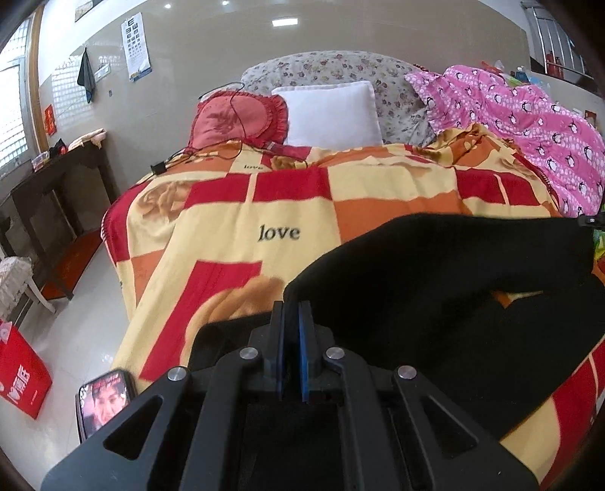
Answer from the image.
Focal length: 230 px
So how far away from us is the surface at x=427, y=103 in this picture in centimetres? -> 72.0
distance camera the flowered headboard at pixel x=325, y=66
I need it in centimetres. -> 77.2
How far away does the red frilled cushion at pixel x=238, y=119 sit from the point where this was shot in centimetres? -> 77.5
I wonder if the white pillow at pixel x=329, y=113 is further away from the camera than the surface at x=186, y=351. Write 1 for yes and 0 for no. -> 1
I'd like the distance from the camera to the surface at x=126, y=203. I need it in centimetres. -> 50.5
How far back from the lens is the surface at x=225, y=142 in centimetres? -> 75.5
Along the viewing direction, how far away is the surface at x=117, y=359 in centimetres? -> 17.3
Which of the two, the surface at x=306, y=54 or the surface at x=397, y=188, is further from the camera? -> surface at x=306, y=54
